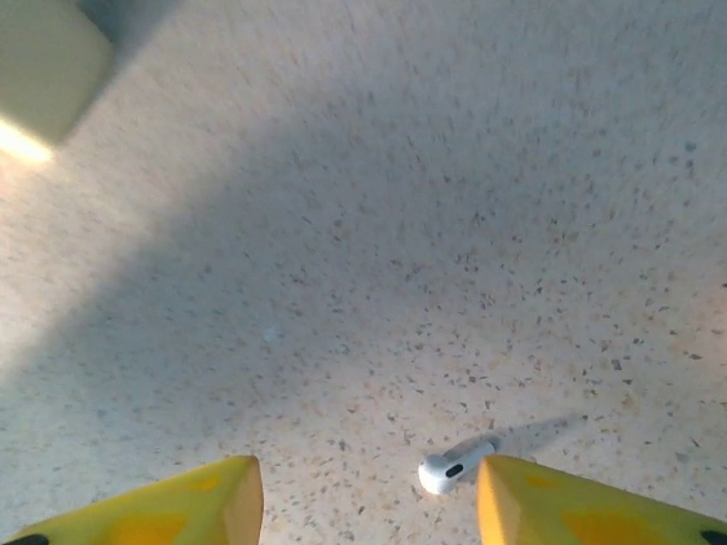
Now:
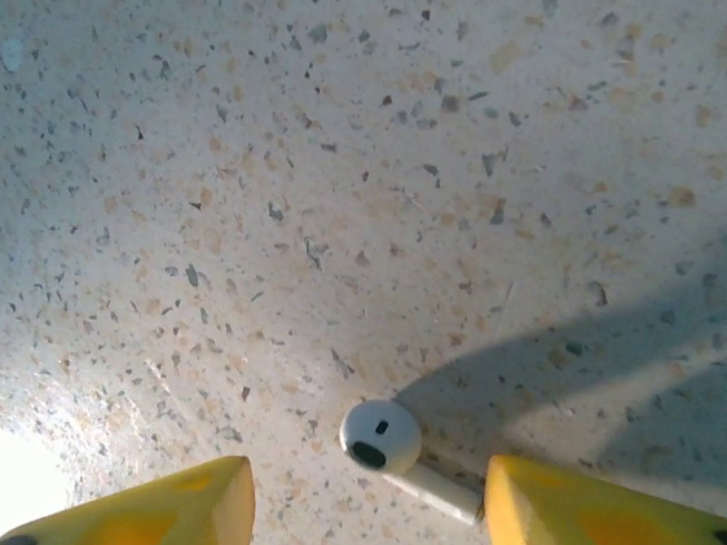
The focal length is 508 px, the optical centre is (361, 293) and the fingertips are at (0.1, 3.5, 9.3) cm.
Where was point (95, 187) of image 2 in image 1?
[297, 397]
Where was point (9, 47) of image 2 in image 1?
[268, 331]
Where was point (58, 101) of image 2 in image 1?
[288, 357]
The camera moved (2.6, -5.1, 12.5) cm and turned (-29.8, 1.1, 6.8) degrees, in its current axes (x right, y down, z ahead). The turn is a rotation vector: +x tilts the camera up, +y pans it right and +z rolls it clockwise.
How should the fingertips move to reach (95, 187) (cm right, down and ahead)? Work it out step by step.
Match in image 1: (297, 397)
Lens distortion: small
Corrected for the turn = (297, 397) rotated by (29.8, -1.1, -6.8) degrees = (282, 134)
Disparity in x = 282 - 95 = 187 px
Pixels from centre = 282 - 361 = -79 px
Depth = (focal length × move right - pixels from centre × move ahead) / disparity = (508 × 2.6 - (-79) × 12.5) / 187 = (1320.8 - (-987.5)) / 187 = 2308.3 / 187 = 12.3 cm
Right of the camera = (x - centre x) × depth / focal length = (95 - 361) × 12.3 / 508 = -6.4 cm
Down from the camera = (y - centre y) × depth / focal length = (187 - 293) × 12.3 / 508 = -2.6 cm
Offset = (right, down, depth) - fingertips = (-6.4, -2.6, 12.3) - (0.1, 3.5, 9.3) = (-6.5, -6.1, 3.0) cm
Between the fingers? no
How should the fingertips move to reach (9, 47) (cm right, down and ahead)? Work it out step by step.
Match in image 1: (268, 331)
Lens distortion: small
Corrected for the turn = (268, 331) rotated by (29.8, -1.1, -6.8) degrees = (237, 64)
Disparity in x = 237 - 9 = 228 px
Pixels from centre = 237 - 361 = -124 px
Depth = (focal length × move right - pixels from centre × move ahead) / disparity = (508 × 2.6 - (-124) × 12.5) / 228 = (1320.8 - (-1550)) / 228 = 2870.8 / 228 = 12.6 cm
Right of the camera = (x - centre x) × depth / focal length = (9 - 361) × 12.6 / 508 = -8.7 cm
Down from the camera = (y - centre y) × depth / focal length = (47 - 293) × 12.6 / 508 = -6.1 cm
Offset = (right, down, depth) - fingertips = (-8.7, -6.1, 12.6) - (0.1, 3.5, 9.3) = (-8.8, -9.6, 3.3) cm
Between the fingers? no
